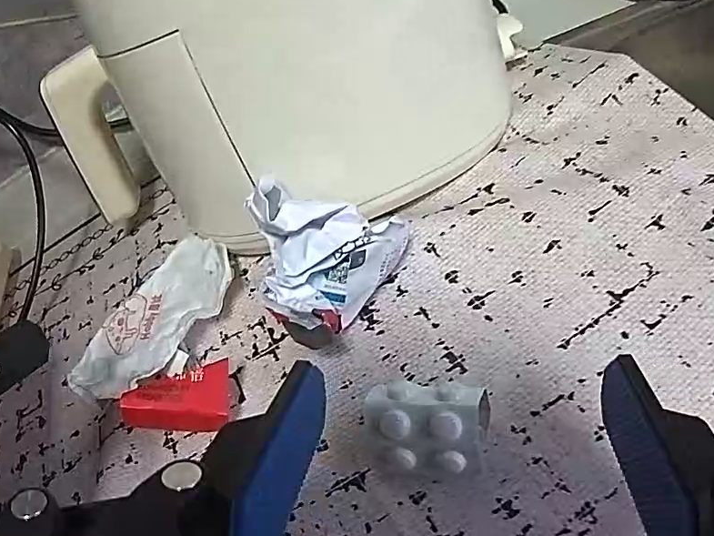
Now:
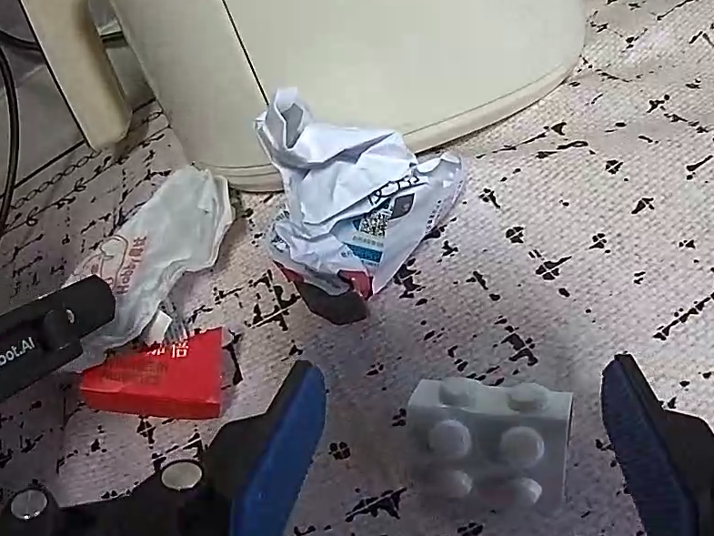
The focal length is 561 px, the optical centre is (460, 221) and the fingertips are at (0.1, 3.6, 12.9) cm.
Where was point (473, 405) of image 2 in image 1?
[410, 398]
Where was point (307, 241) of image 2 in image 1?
[289, 289]
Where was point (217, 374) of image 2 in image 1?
[226, 395]
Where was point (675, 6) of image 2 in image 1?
[588, 73]
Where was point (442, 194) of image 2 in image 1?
[390, 248]
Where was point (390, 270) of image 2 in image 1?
[355, 309]
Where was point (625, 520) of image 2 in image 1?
[534, 483]
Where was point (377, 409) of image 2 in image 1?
[348, 414]
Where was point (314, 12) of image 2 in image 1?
[283, 113]
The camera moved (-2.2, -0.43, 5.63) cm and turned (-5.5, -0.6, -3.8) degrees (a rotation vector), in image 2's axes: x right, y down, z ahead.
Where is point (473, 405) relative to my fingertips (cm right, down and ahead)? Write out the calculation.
Match in image 1: (410, 398)
Lens distortion: small
Corrected for the turn = (410, 398) rotated by (5.5, 0.6, 3.8) degrees = (408, 337)
Shift in y = 337 − 405 = -68 px
Pixels from centre = 337 − 221 = 116 px
Depth = (focal length × move down − pixels from centre × move ahead) / shift = (561 × (-0.43) − 116 × 5.63) / (-68) = (-241.23 − 653.08) / (-68) = -894.31 / (-68) = 13.2 cm
Right of the camera ≈ 0.3 cm
Down from the camera ≈ 4.5 cm
From the fingertips = (right, down, depth) − fingertips = (0.3, 4.5, 13.2) − (0.1, 3.6, 12.9) = (0.2, 0.9, 0.3) cm
Between the fingers? yes
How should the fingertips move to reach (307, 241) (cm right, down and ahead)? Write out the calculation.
Match in image 1: (289, 289)
Lens distortion: too large to triangulate
Depth ≈ 17.1 cm
Right of the camera = (x − centre x) × depth / focal length = (307 − 460) × 17.1 / 561 = -4.7 cm
Down from the camera = (y − centre y) × depth / focal length = (241 − 221) × 17.1 / 561 = 0.6 cm
From the fingertips = (right, down, depth) − fingertips = (-4.7, 0.6, 17.1) − (0.1, 3.6, 12.9) = (-4.8, -3.0, 4.2) cm
Between the fingers? no
